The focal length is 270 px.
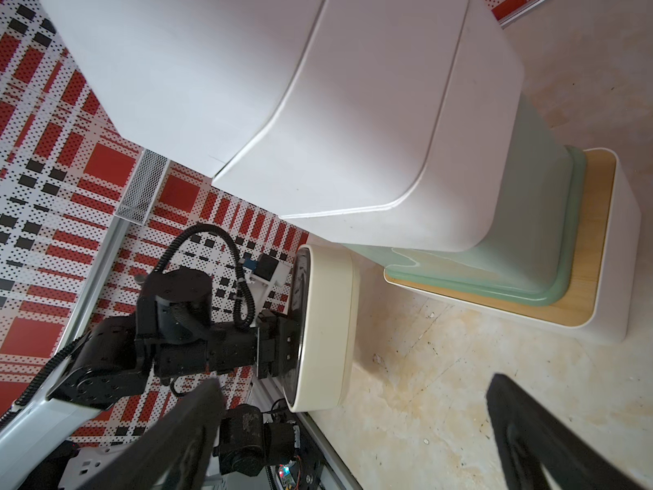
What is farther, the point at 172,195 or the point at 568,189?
the point at 172,195

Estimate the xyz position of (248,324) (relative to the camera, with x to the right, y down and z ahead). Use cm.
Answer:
(-10.0, 9.7, 37.0)

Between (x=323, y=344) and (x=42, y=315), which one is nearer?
(x=323, y=344)

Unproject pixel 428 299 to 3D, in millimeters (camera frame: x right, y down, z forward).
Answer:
(150, 74, 390)

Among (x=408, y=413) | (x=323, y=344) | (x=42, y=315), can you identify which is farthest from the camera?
(x=42, y=315)

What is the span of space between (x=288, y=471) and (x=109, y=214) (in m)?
0.626

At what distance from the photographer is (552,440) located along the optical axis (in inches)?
2.60

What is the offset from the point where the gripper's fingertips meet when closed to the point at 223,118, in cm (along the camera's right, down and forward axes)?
(-4.7, -9.4, 1.1)

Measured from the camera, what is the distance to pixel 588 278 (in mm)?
171

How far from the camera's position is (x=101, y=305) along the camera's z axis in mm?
660

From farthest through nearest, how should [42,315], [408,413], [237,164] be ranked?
[42,315] > [408,413] > [237,164]

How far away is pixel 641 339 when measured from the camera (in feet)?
0.664

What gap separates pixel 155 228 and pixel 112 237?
3.30 inches

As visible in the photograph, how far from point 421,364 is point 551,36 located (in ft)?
1.518

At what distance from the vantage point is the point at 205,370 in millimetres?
353

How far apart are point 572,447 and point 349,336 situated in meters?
0.273

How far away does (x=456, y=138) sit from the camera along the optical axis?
12.0 cm

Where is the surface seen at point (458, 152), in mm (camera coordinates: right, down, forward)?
(62, -40, 122)

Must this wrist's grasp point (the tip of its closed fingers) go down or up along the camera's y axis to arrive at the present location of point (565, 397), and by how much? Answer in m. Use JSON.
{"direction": "down", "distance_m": 0.080}

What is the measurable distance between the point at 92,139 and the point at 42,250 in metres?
0.236

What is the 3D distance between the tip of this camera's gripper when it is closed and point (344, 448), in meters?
0.425

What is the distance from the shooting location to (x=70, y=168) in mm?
623

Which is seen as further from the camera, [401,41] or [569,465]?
[401,41]

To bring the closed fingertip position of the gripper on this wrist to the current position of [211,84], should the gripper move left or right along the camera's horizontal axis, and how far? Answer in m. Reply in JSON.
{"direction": "left", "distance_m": 0.045}

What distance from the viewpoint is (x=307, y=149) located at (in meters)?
0.100

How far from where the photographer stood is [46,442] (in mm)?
339

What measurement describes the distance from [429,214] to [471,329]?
263 mm
